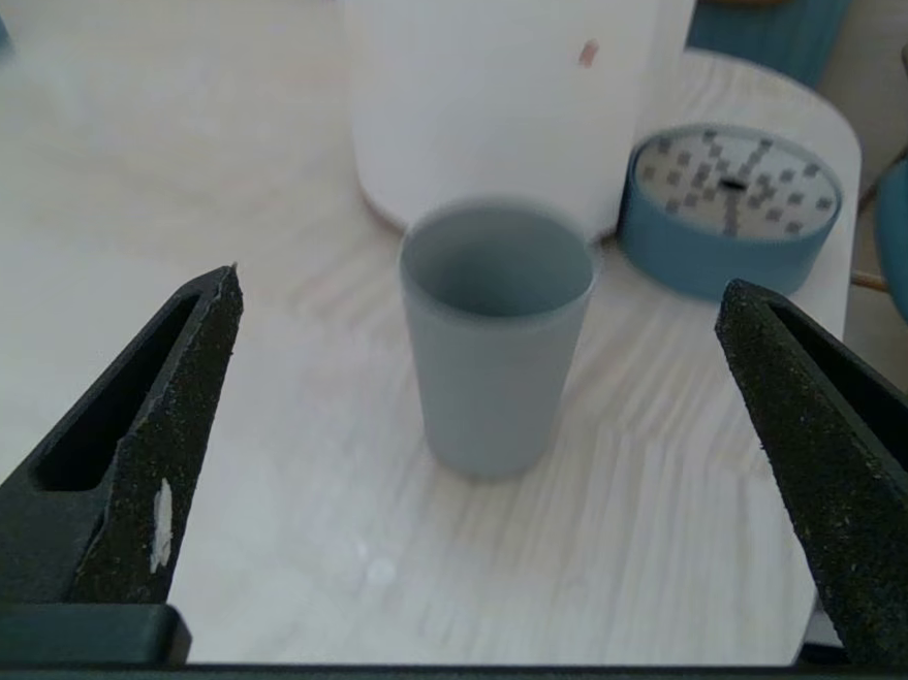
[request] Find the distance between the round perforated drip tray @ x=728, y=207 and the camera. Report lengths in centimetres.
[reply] 40.0 cm
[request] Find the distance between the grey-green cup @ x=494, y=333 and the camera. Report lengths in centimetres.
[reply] 24.7 cm
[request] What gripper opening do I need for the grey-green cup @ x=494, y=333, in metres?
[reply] 0.069 m
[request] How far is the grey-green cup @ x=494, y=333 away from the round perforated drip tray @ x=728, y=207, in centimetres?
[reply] 23.1 cm
